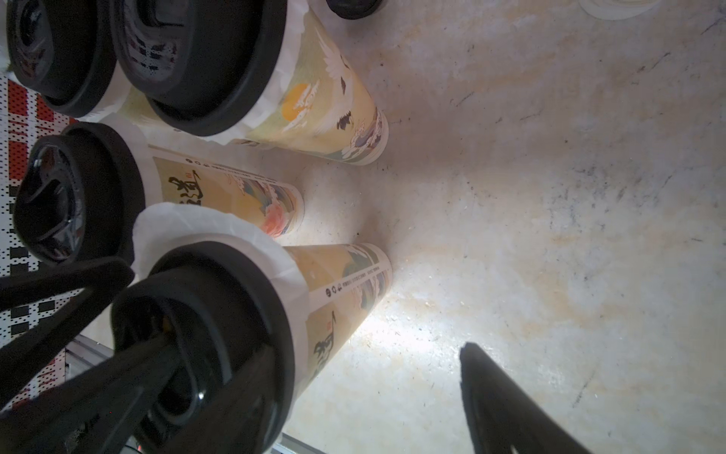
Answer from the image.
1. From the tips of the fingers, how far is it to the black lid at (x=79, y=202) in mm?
approx. 170 mm
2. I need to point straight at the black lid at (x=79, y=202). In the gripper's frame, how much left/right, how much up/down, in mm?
left by 154 mm, then up by 36 mm
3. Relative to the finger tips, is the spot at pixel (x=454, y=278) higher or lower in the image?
higher
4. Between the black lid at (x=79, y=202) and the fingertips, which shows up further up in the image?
the black lid at (x=79, y=202)
